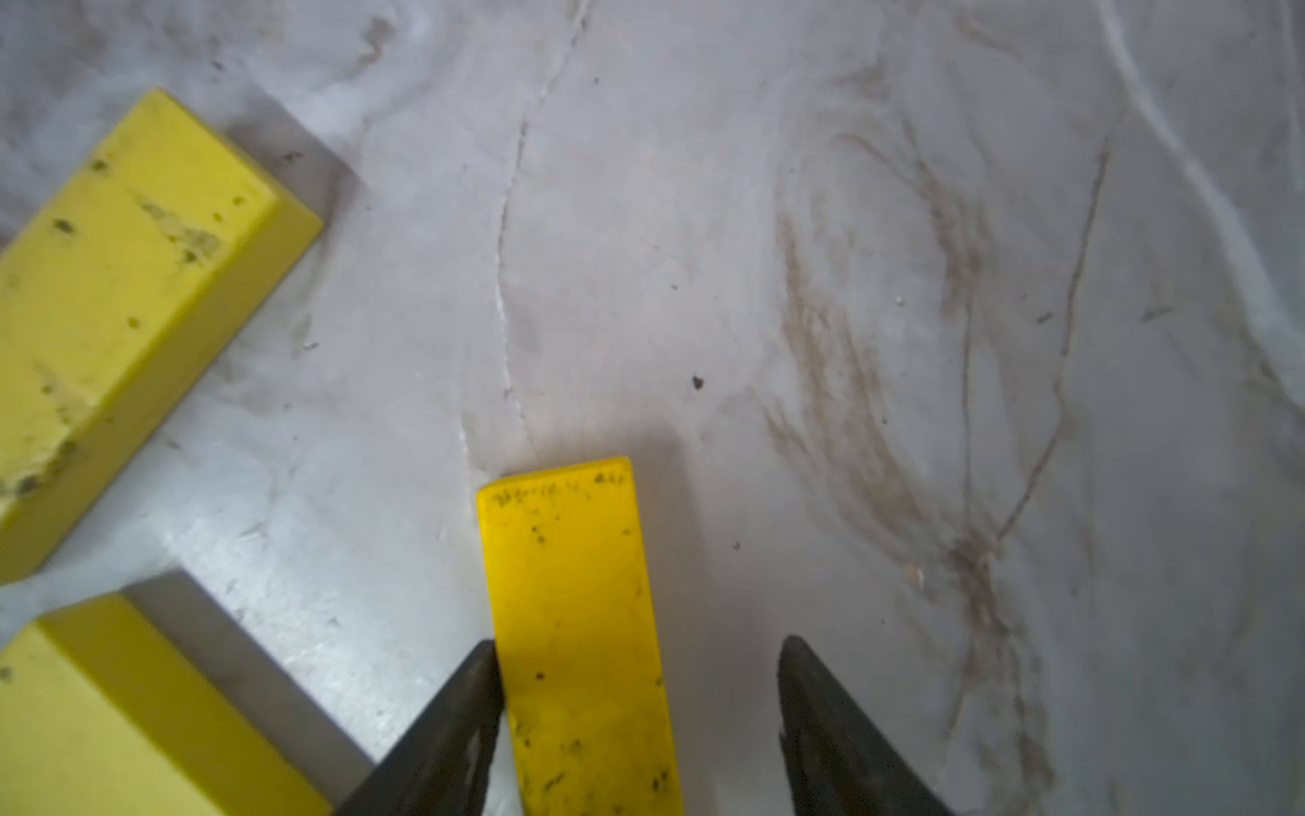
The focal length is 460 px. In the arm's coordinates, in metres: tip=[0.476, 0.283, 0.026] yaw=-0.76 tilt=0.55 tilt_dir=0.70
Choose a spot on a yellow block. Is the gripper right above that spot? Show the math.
Yellow block: at (575, 600)
Spot straight below the gripper: (646, 666)
Offset right in the picture ≈ -0.014 m
Offset up in the picture ≈ 0.016 m
Picture right, in the arm's axes = (cos(yaw), sin(yaw)) = (cos(-0.76), sin(-0.76)) = (0.725, -0.689)
Picture up, in the arm's axes = (-sin(yaw), cos(yaw)) = (0.689, 0.725)
Move = offset right × picture right + offset up × picture up = -0.014 × (0.725, -0.689) + 0.016 × (0.689, 0.725) = (0.001, 0.021) m
New position = tip + move = (0.476, 0.283) + (0.001, 0.021) = (0.477, 0.304) m
Length of the move = √(0.001² + 0.021²) = 0.021 m
Lined up (within 0.02 m)? 0.021 ≥ 0.02, so no
